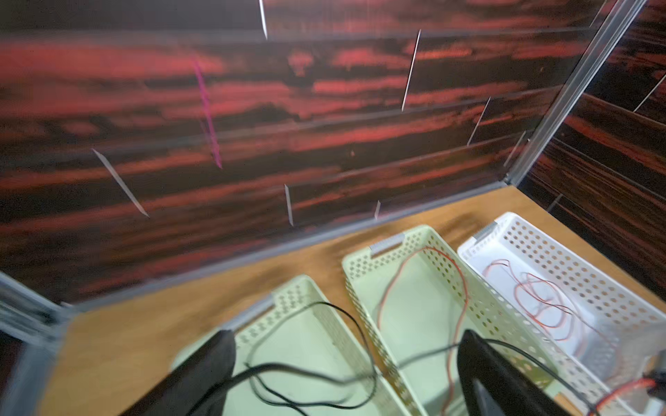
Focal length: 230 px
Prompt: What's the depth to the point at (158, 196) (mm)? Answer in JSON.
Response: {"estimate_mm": 365}

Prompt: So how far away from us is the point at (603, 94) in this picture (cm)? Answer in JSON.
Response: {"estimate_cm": 55.0}

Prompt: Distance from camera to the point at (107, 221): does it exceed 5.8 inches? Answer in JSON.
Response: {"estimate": true}

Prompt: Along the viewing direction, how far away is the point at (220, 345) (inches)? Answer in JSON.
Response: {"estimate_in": 3.5}

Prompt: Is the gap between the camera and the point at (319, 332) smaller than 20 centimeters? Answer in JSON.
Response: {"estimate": false}

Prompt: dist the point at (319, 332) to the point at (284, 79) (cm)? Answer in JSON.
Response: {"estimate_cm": 38.4}

